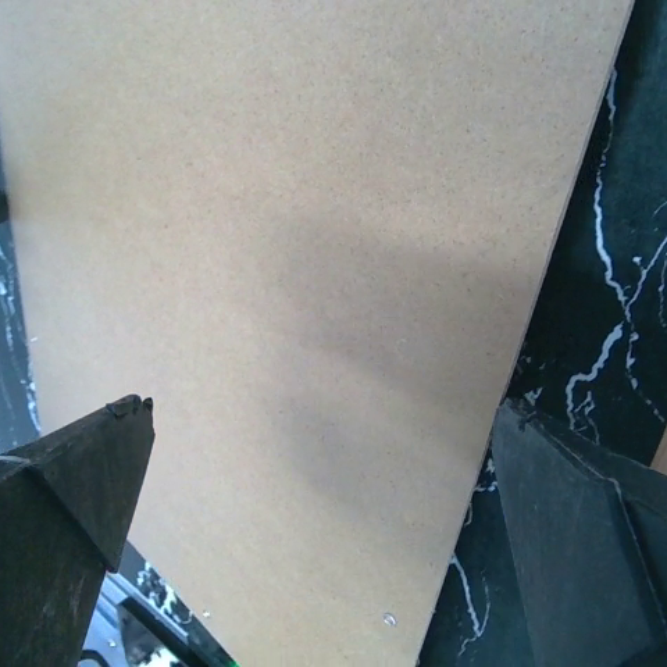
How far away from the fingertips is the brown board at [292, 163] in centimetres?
9.3
